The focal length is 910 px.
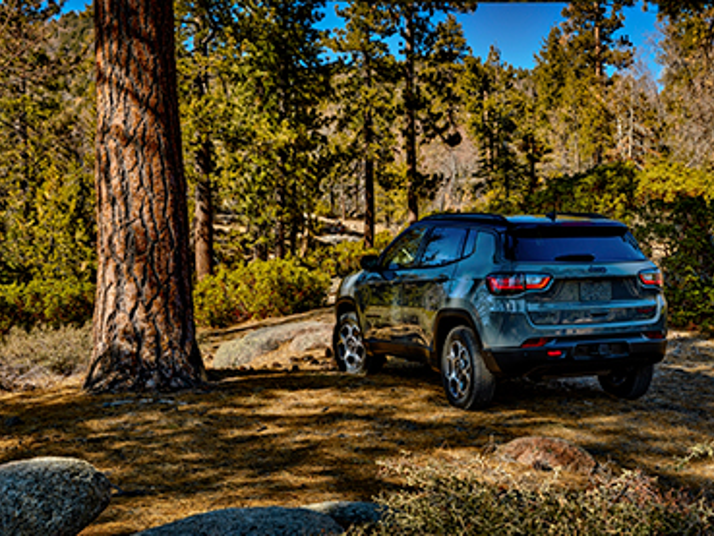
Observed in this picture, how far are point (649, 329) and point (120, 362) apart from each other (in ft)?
14.5

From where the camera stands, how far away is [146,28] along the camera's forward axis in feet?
25.6

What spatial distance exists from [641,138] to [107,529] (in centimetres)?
4802

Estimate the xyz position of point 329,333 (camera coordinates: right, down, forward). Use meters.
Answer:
(-0.25, 0.80, 11.18)

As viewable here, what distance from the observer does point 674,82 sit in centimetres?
4300

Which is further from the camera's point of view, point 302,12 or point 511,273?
point 302,12

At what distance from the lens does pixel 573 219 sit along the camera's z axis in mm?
6705

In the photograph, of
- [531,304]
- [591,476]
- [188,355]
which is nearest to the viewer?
[591,476]

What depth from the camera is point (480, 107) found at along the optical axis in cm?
2591

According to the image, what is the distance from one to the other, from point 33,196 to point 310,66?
21.5ft

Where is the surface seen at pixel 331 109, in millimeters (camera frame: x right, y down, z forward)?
(-500, -4325, 25174)

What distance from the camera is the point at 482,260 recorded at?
6610mm

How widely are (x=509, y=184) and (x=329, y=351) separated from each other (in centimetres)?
1834

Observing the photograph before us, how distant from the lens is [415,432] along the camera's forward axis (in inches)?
249

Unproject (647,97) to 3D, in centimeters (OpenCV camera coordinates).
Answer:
(1732, -1003, 5175)

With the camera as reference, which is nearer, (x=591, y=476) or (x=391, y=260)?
(x=591, y=476)

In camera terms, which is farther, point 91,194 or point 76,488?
point 91,194

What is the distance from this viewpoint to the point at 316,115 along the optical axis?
20711 mm

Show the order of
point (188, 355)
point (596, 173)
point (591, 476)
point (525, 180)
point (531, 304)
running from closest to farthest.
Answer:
point (591, 476) < point (531, 304) < point (188, 355) < point (596, 173) < point (525, 180)

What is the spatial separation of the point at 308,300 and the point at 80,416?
1110 cm

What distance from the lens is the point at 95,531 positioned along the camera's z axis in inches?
182

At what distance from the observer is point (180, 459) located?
5.87 m

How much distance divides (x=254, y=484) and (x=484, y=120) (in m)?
25.4
